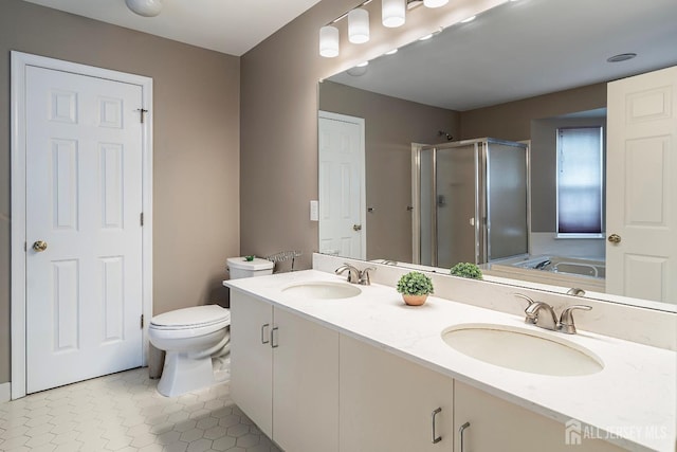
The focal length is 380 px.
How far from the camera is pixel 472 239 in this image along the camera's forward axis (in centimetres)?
160

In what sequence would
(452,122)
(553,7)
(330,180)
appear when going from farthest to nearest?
(330,180) → (452,122) → (553,7)

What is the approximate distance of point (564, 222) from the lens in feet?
4.26

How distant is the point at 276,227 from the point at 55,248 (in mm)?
1372

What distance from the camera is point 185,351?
2.33 meters

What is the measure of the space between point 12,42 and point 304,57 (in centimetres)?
169

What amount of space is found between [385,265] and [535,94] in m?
0.98

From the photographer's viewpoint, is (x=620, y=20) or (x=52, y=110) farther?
(x=52, y=110)

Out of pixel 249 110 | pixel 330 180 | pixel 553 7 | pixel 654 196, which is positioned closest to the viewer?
pixel 654 196

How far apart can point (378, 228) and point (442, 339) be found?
89 centimetres

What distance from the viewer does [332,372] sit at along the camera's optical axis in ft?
4.28

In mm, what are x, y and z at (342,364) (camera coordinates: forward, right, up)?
(1267, 12, -459)

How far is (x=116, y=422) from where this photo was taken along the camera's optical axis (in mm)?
2023

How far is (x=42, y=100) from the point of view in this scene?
7.62 feet

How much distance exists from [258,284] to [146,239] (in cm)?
126

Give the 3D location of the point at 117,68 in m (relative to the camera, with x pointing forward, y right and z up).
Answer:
(2.57, -1.48, 1.06)

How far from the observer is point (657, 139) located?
1066mm

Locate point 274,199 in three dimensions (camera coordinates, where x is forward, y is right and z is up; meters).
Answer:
(2.70, -0.45, 0.19)

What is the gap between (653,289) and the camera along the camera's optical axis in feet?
3.62

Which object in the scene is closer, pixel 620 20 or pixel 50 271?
pixel 620 20

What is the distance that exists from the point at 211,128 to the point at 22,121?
1139 millimetres

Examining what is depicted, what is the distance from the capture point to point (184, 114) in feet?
9.35

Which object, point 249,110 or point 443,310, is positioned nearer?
point 443,310
